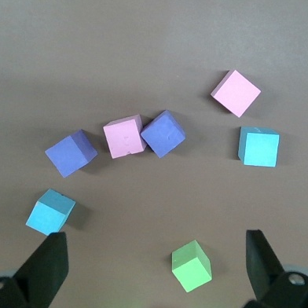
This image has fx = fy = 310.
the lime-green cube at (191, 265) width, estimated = 7.8 cm
